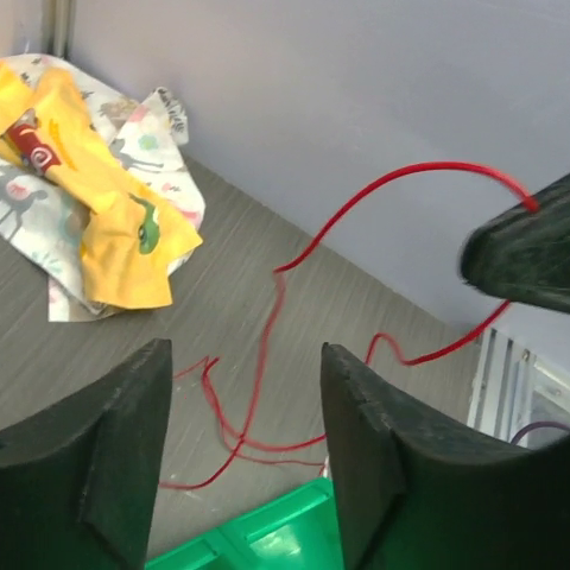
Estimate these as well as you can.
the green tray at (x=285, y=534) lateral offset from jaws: Right 3.4 centimetres
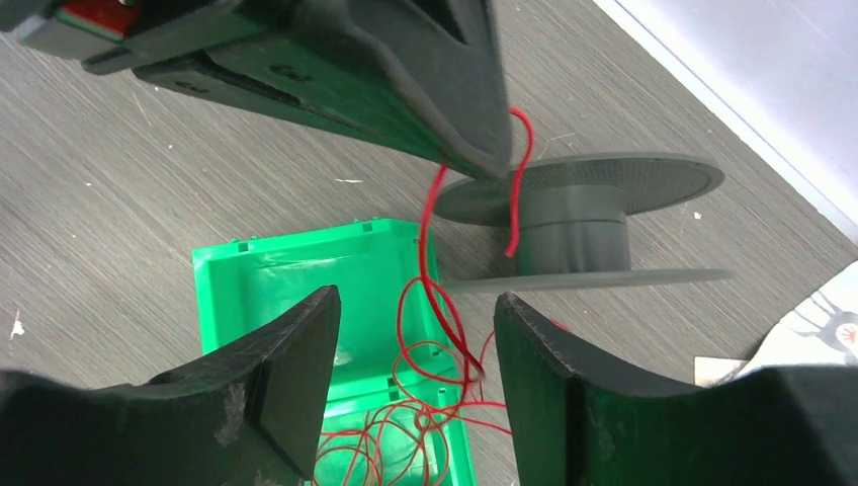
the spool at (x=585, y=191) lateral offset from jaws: Right 10.9 centimetres
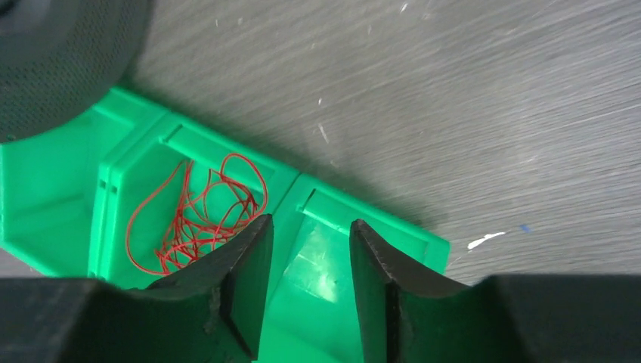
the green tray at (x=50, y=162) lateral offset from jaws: Left 24.9 centimetres
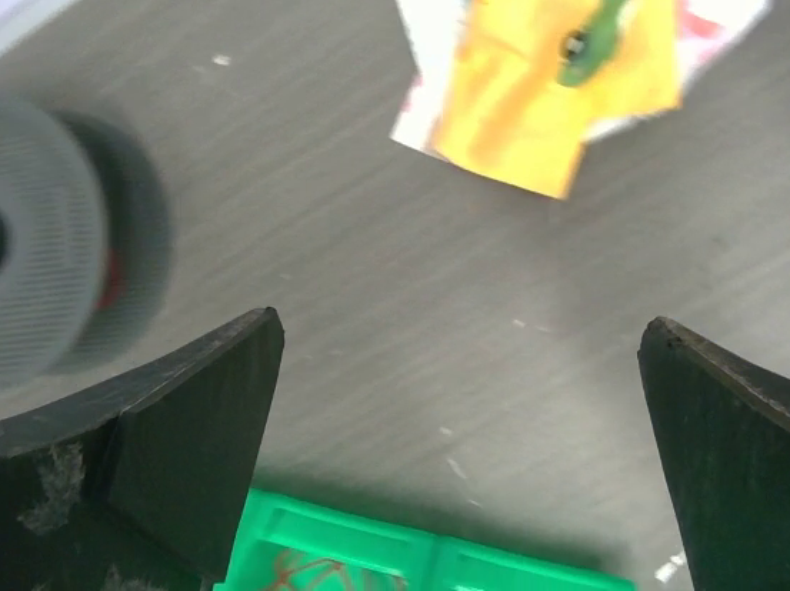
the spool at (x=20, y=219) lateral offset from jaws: Left 28.5 centimetres
